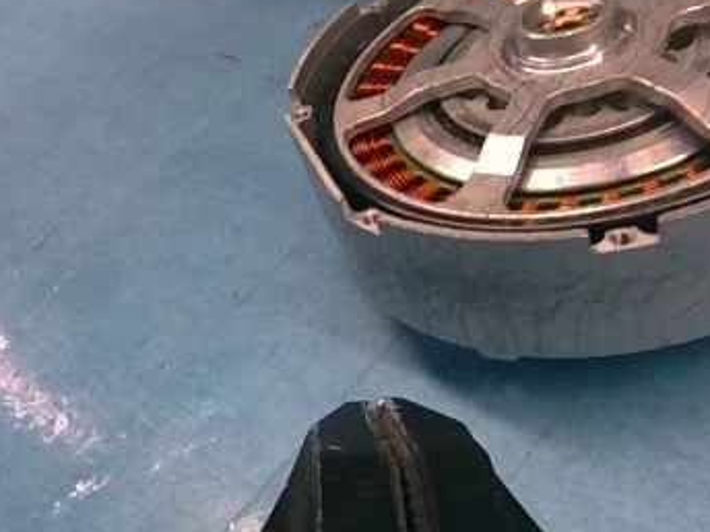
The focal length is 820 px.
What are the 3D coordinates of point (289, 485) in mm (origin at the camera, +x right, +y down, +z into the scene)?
(-6, 21, 78)

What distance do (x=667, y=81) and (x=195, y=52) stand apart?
0.505ft

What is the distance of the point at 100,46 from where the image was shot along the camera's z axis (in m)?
0.27

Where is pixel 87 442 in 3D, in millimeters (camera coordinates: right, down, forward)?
(-53, 35, 155)

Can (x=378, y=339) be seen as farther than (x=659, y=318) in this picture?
Yes

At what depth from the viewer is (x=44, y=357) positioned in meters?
0.17

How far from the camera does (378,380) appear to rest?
5.76 inches

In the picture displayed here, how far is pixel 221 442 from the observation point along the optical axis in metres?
0.14

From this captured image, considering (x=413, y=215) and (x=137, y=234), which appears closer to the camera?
(x=413, y=215)

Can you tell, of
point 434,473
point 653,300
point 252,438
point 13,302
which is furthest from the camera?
point 13,302

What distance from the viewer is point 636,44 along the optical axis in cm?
13.8

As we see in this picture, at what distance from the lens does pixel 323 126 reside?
0.496 ft

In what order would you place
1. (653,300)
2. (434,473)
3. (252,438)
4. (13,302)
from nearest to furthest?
(434,473) → (653,300) → (252,438) → (13,302)

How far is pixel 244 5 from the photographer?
0.841ft

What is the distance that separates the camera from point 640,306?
120mm

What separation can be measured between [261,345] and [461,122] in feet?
0.18

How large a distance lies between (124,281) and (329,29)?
0.07m

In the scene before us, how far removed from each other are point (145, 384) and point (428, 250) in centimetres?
6.9

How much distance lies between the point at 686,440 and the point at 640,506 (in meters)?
0.01

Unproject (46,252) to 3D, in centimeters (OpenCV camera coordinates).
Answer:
(-7.8, -0.3, 19.9)

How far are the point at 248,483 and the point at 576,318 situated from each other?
6.0cm

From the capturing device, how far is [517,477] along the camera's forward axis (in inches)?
4.99

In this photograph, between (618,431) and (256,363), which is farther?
(256,363)
